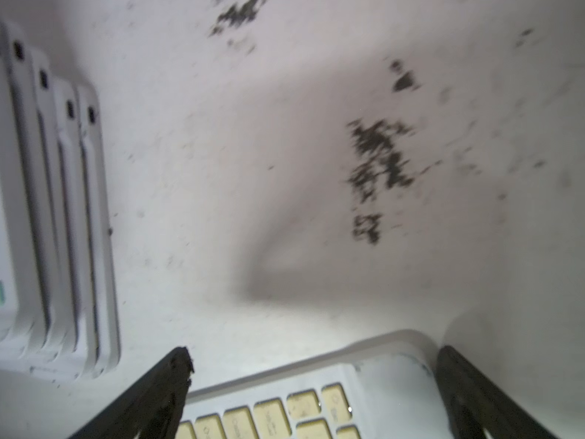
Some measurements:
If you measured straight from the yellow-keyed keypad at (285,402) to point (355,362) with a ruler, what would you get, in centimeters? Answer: 3.8cm.
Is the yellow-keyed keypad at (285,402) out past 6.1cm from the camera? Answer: Yes.
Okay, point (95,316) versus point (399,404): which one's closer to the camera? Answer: Point (399,404).
